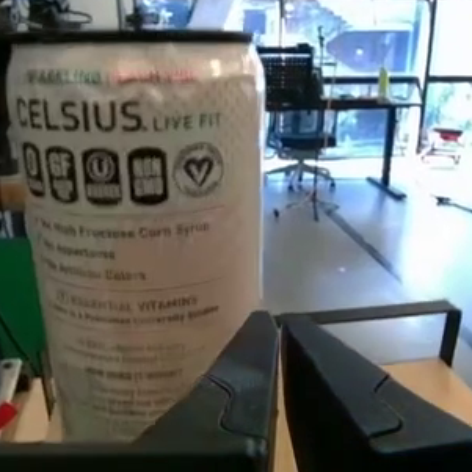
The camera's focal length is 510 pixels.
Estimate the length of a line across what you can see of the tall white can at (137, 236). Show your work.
Actual span ~ 5.1 cm
Opposite edges: (30, 236), (259, 236)
Span in pixels = 259 - 30 = 229 px
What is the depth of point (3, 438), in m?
0.407
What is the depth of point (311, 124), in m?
4.002
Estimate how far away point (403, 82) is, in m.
3.964
